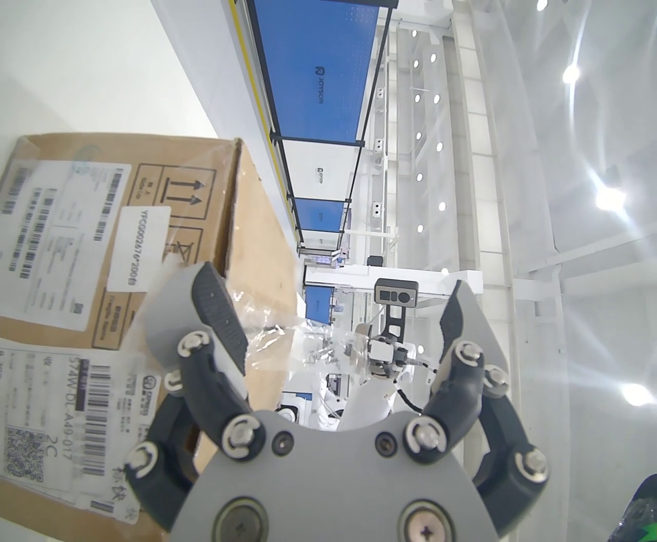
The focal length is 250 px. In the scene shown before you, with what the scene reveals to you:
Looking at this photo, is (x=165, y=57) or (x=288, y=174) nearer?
(x=165, y=57)

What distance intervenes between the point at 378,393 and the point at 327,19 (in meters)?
2.484

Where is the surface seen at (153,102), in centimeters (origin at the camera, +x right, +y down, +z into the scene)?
(-22.0, -20.2, 27.9)

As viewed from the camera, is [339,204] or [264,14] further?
[339,204]

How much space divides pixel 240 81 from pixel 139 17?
2188mm

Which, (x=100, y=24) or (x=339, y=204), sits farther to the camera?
(x=339, y=204)

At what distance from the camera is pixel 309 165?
3.441 m

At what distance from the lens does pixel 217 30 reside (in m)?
1.474

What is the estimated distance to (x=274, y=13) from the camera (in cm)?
170.9

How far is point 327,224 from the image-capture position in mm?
5324

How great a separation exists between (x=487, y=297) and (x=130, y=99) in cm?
837.8

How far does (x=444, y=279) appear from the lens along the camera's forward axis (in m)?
7.379

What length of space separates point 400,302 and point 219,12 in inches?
86.15

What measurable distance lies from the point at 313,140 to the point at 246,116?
3.330ft

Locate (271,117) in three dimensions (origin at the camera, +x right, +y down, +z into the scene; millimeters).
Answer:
(-736, -1739, 2738)

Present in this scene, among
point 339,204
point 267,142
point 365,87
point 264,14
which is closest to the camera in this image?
point 264,14

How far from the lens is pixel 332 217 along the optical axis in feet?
16.455

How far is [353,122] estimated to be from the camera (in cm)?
268.6

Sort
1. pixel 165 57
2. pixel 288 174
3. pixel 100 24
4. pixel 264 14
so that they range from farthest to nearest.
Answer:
pixel 288 174, pixel 264 14, pixel 165 57, pixel 100 24

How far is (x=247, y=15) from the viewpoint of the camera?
5.783 feet

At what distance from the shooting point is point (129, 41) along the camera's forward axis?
0.227 metres

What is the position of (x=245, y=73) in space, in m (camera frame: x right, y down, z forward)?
(-0.763, -1.657, 1.985)

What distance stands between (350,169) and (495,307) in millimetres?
6284
